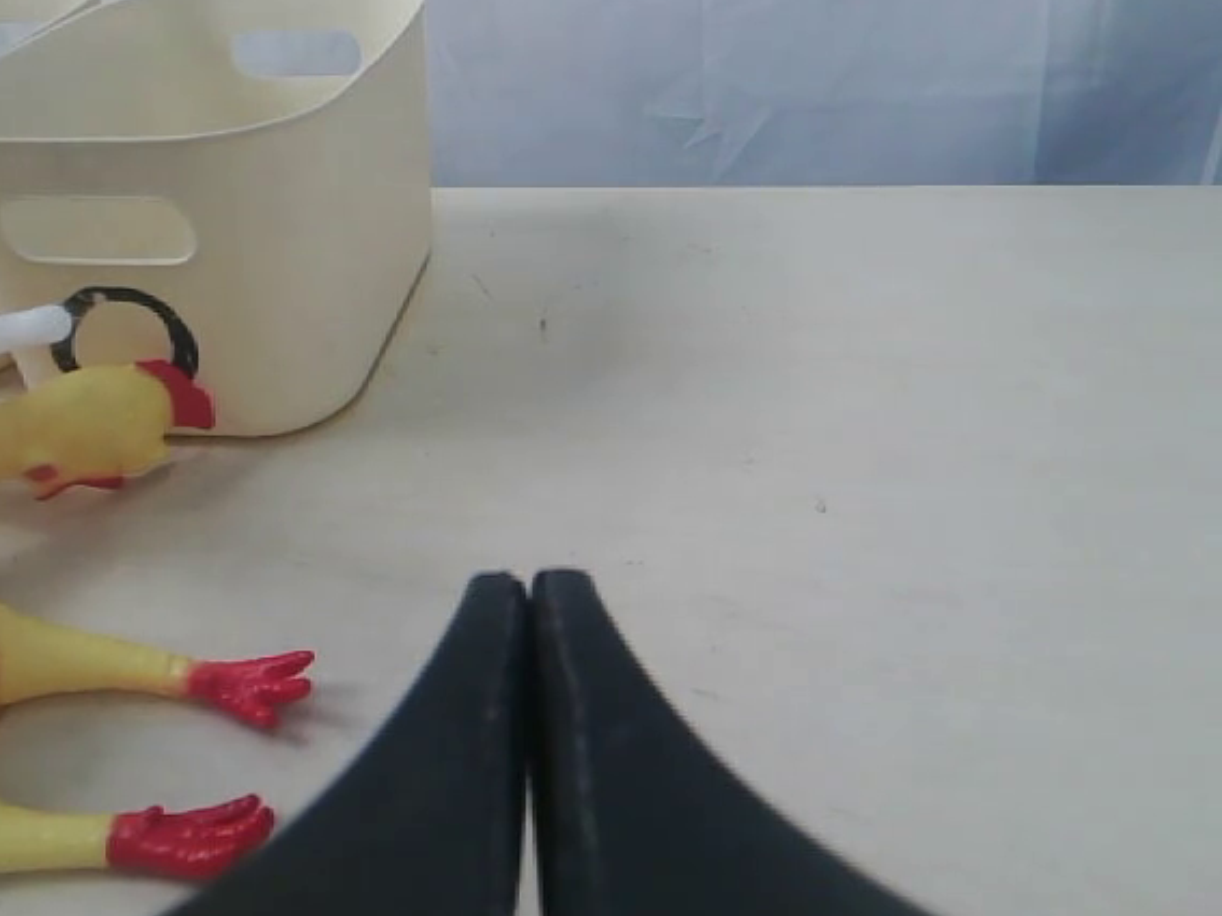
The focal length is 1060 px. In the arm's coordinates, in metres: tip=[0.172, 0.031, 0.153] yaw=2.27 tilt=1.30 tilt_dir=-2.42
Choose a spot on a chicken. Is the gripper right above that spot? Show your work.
Chicken: pixel (93, 425)
Spot straight below the gripper: below the picture
Error right in the picture ≈ -0.171 m
Error up in the picture ≈ 0.239 m
Picture right, in the arm's axes = (cos(yaw), sin(yaw)) = (cos(2.27), sin(2.27)) = (-0.644, 0.765)
Picture up, in the arm's axes = (-sin(yaw), cos(yaw)) = (-0.765, -0.644)
Move = error right * picture right + error up * picture up = -0.171 * (-0.644, 0.765) + 0.239 * (-0.765, -0.644) = (-0.073, -0.285) m
Target = tip + move = (0.172, 0.031) + (-0.073, -0.285) = (0.099, -0.254) m
Length of the move = sqrt((-0.073)^2 + (-0.285)^2) = 0.294 m
Lined up (within 0.02 m)? 0.294 >= 0.02, so no
